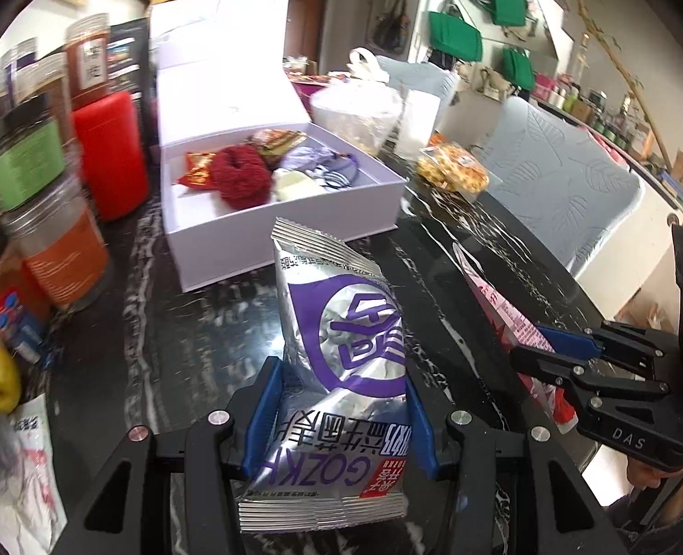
Prompt: Guess how far the spot at (443, 166) is from the lens. A rough figure will do. Reply in plain English.
Response: The spot at (443, 166) sits about 14 inches away.

Prompt: Is the black marble-veined tabletop at pixel (192, 311) out past 5 inches from the camera?
Response: Yes.

Prompt: More than 6 inches between the camera and the spot at (257, 231)?
Response: Yes.

Prompt: Tell me the distance from the viewpoint to the spot at (162, 120). A rough figure will do. Reply in plain English.
Response: Roughly 12 inches from the viewpoint.

